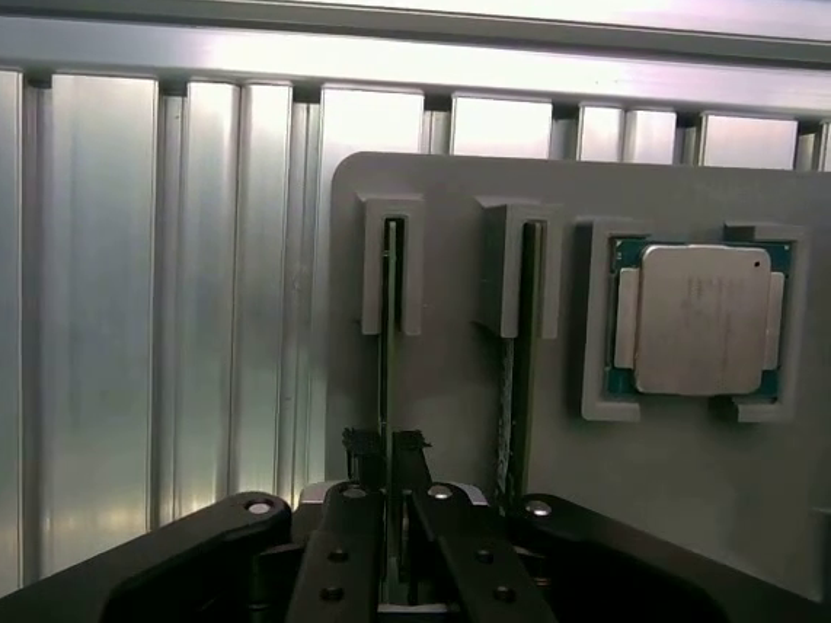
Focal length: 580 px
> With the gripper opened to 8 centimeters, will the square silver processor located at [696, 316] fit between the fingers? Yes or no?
yes
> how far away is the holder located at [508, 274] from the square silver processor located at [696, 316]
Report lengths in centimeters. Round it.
6 centimeters
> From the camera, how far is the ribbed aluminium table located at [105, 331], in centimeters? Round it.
18 centimeters
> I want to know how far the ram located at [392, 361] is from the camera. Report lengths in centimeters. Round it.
15 centimeters
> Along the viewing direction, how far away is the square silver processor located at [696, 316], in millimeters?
161 millimeters
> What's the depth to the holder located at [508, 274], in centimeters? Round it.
15 centimeters
